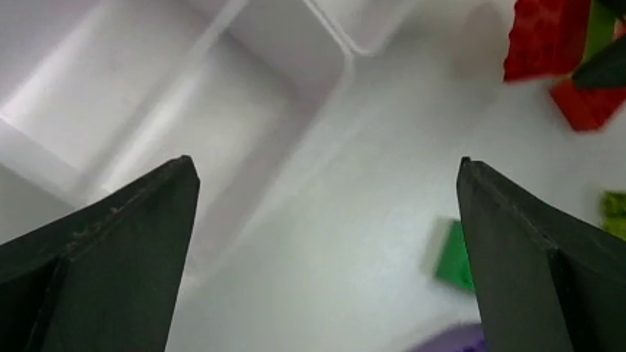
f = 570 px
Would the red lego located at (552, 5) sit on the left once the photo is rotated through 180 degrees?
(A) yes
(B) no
(A) yes
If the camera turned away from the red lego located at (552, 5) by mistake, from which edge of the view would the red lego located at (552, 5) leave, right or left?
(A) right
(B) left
(A) right
